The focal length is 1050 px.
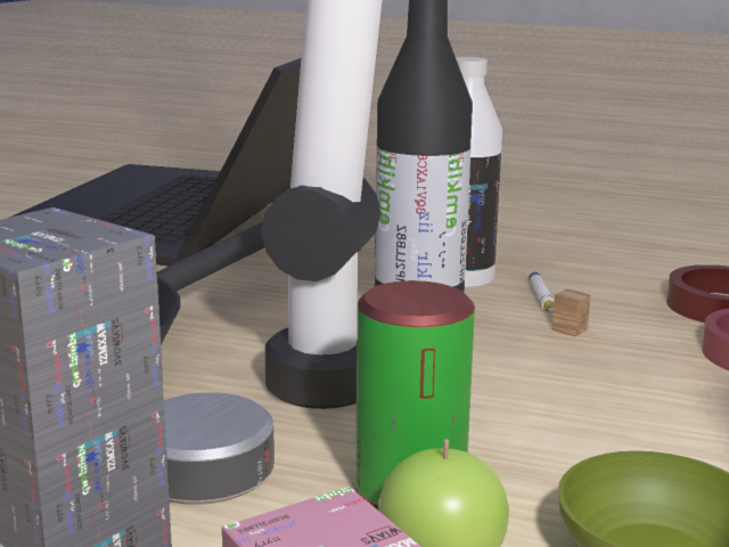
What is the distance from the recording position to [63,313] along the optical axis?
0.43 m

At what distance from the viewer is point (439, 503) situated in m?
0.51

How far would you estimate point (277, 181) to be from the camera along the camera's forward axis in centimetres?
121.0

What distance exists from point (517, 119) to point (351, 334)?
3.743 ft

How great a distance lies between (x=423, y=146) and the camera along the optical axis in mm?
804

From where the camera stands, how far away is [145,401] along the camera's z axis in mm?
474

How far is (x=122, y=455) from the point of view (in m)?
0.47

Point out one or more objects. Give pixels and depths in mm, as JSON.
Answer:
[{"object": "can", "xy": [216, 447], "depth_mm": 600}, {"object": "block", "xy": [571, 312], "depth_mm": 854}, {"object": "marker", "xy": [541, 291], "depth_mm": 930}]

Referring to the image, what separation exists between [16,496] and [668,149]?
130.8 centimetres

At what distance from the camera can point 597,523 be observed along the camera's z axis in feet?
1.89

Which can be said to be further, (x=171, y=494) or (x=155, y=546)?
(x=171, y=494)

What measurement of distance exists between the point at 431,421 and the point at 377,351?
49 mm

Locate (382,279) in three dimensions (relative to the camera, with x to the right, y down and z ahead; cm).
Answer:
(1.5, 0.5, 85.8)

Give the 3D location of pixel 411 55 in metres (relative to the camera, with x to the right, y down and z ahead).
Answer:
(0.036, -0.167, 0.802)

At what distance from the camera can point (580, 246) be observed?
1096 mm

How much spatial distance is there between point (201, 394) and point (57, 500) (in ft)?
0.73
